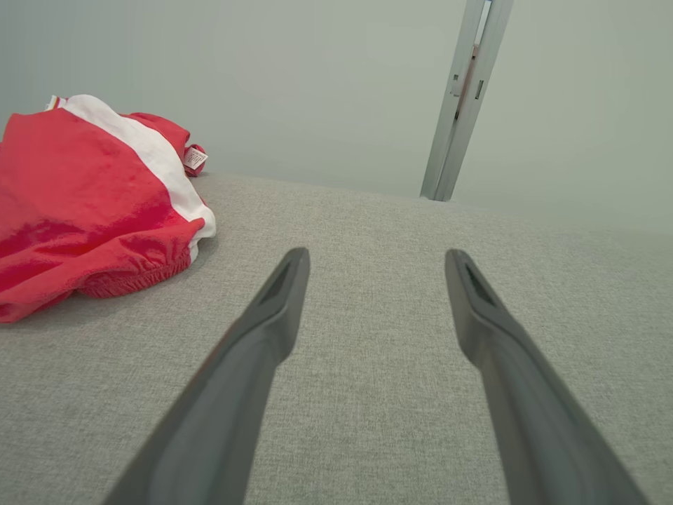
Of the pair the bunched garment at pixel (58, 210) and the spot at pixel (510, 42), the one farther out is the spot at pixel (510, 42).
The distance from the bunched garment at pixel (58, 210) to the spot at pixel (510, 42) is 71.8 centimeters.
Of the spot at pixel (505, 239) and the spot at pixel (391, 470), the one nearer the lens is the spot at pixel (391, 470).
